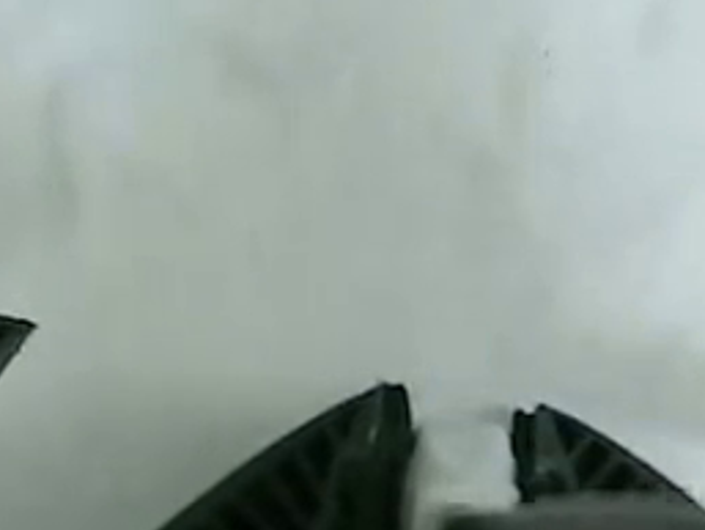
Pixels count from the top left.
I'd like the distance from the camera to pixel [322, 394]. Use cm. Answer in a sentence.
It's 15.8cm away.
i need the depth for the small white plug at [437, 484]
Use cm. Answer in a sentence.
The depth is 12.3cm.
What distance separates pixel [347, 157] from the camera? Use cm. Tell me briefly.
Estimated at 16.5cm.
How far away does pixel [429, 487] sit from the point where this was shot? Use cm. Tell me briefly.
Roughly 12.4cm.
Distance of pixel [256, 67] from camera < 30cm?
Yes.
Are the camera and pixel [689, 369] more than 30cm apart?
No.
